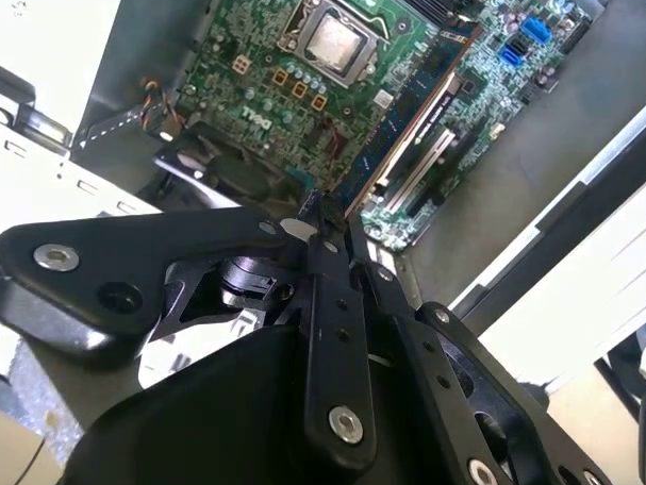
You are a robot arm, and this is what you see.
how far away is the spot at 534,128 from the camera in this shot 31.9 cm
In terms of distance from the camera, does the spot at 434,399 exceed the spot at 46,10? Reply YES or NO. NO
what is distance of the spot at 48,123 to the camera 21.7 cm
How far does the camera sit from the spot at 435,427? 6.9 cm
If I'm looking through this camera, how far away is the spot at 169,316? 8.8 cm
